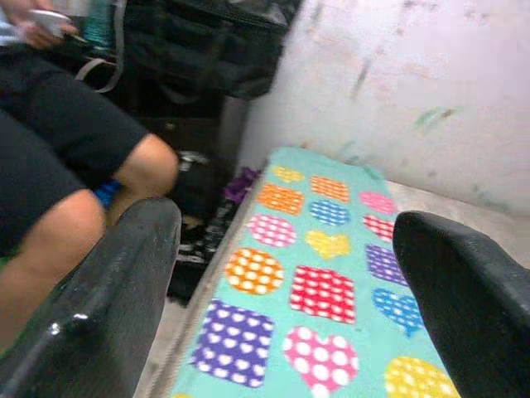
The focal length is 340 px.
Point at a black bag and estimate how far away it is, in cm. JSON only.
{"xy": [197, 46], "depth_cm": 91.4}
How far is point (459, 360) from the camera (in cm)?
7.3
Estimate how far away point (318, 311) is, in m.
0.65
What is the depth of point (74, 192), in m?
0.56
